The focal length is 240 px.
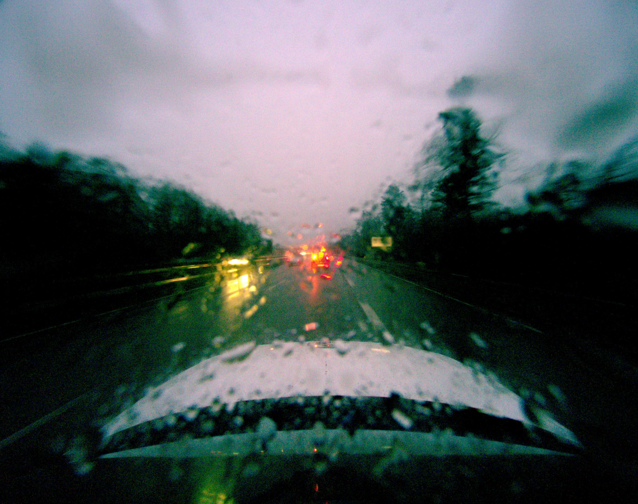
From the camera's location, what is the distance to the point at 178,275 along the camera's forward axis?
37.3 ft

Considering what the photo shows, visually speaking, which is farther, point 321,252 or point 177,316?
point 321,252

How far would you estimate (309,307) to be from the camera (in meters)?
6.72

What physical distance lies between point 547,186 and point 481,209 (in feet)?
33.5

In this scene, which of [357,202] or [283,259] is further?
[357,202]

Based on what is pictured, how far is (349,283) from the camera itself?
37.4ft

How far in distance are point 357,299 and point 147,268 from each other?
8.66 meters

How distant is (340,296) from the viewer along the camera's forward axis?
26.6ft

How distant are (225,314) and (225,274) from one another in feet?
36.3

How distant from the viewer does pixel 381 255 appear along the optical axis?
42.9 m

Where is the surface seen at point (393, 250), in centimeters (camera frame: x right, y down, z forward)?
(1257, -2, 4259)

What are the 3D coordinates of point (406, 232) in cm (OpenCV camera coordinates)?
(1456, -319, 4194)

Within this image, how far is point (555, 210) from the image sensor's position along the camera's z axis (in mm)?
12855

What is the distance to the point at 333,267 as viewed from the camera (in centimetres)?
1927

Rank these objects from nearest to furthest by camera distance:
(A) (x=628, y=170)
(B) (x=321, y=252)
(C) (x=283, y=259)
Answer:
(A) (x=628, y=170)
(B) (x=321, y=252)
(C) (x=283, y=259)

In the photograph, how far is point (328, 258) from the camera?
19.4 meters

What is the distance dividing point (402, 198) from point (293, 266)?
2421 centimetres

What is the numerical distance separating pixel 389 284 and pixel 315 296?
36.6 metres

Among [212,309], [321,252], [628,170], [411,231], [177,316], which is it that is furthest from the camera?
[411,231]

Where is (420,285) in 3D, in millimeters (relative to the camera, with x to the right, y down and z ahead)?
(4613, 1656, 11351)

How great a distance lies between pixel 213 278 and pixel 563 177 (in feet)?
68.8

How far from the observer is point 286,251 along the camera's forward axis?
28190 mm

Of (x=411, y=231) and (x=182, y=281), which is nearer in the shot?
(x=182, y=281)
